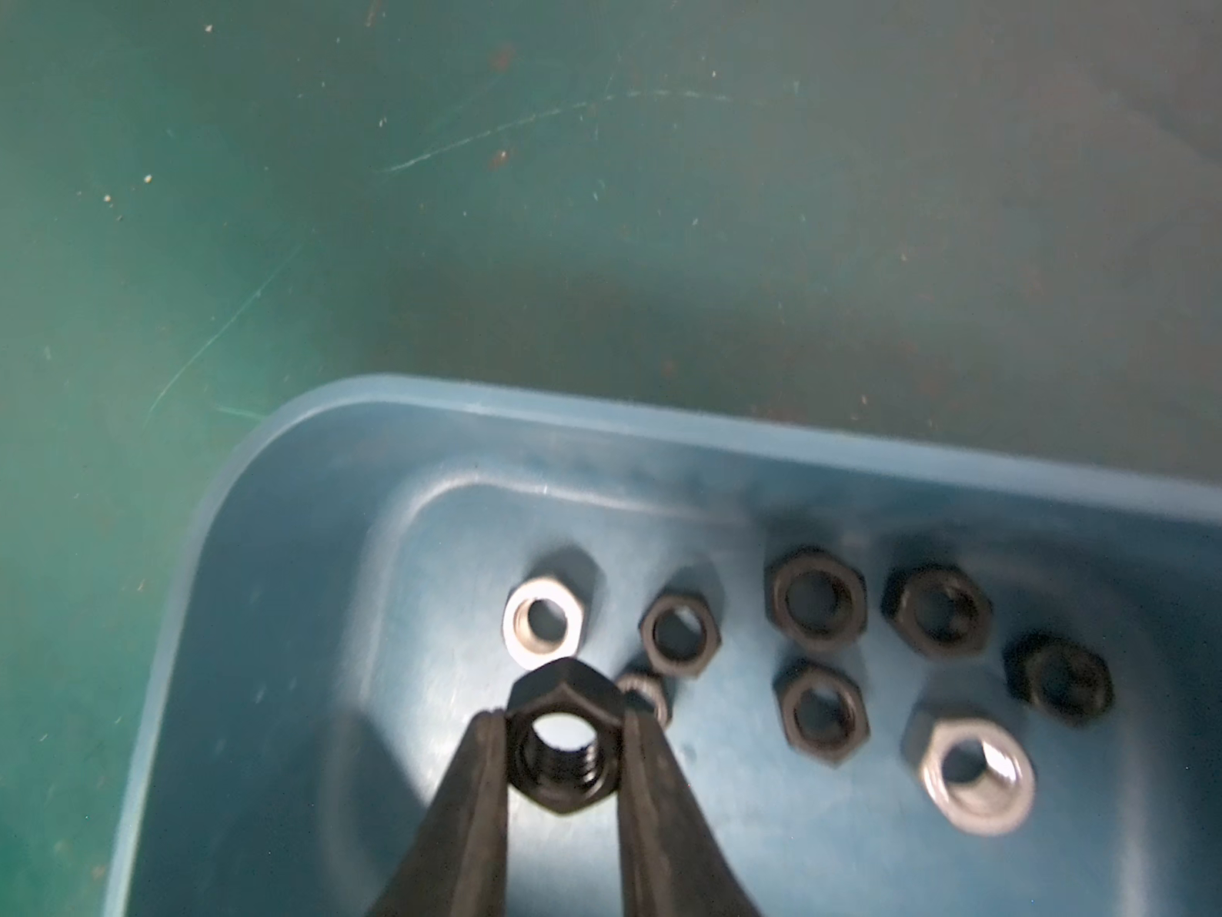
Query: How wide is the tiny black hexagonal metal nut at (831, 742), so I know how far to open the claw? Measure in centimetres.
Result: 2.1 centimetres
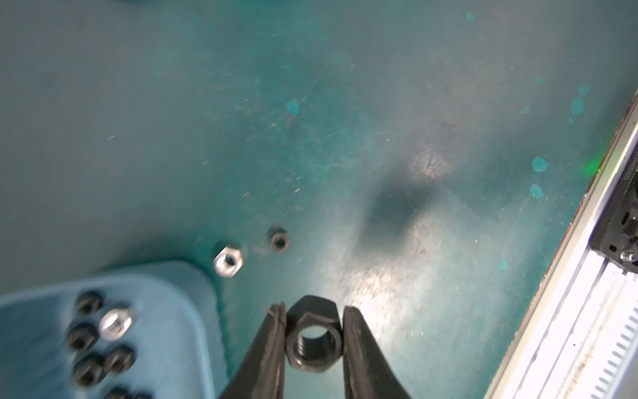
Query: How wide is the silver nut at (229, 262), so I know how far to open the claw? Measure in centimetres.
Result: 3.0 centimetres
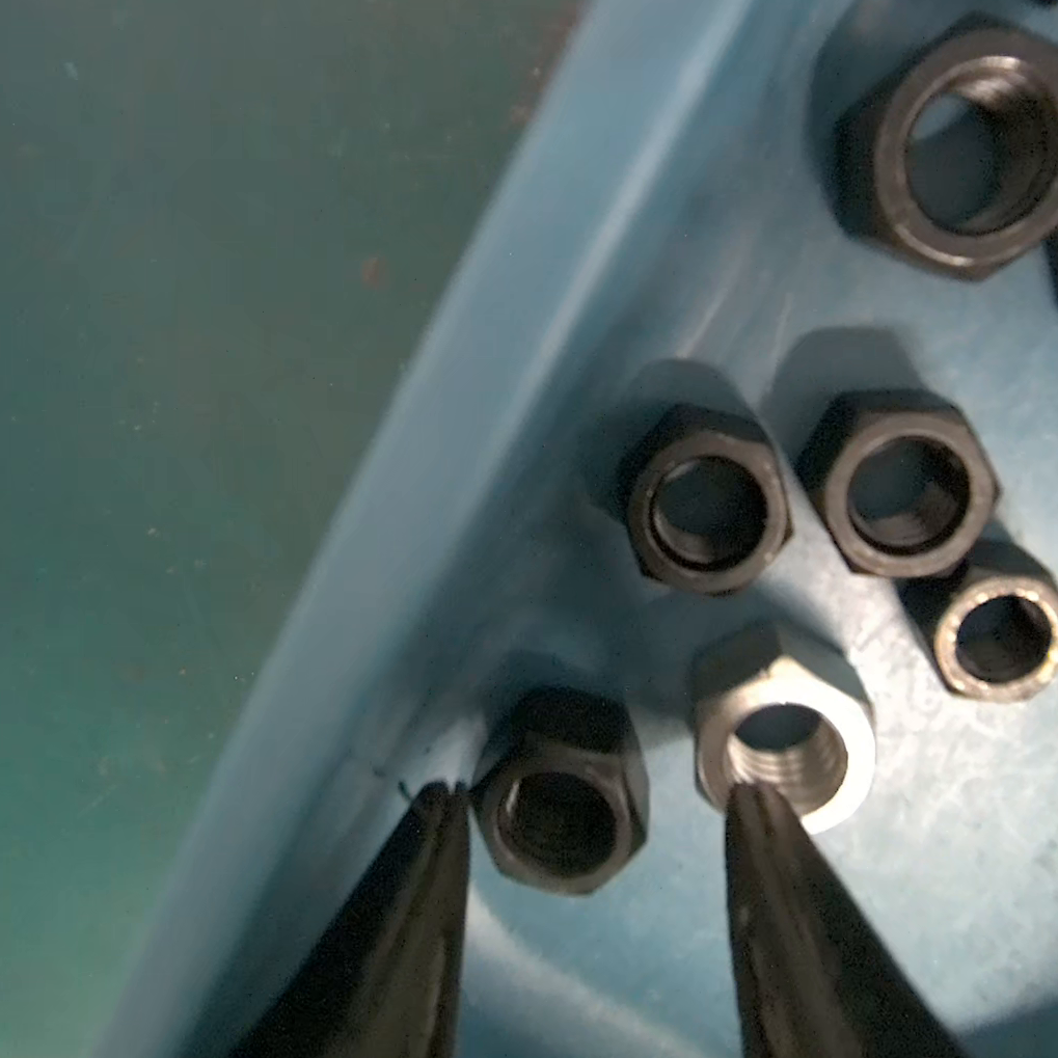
Query: How wide is the black nut at (564, 789), so I know how far to open the claw? Measure in centimetres.
Result: 2.2 centimetres
